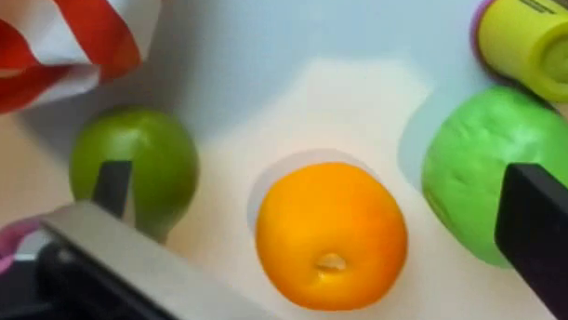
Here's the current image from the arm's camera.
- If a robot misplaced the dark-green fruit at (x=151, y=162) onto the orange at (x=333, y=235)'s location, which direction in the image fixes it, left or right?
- left
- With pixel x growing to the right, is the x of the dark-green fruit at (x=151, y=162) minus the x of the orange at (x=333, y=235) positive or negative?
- negative
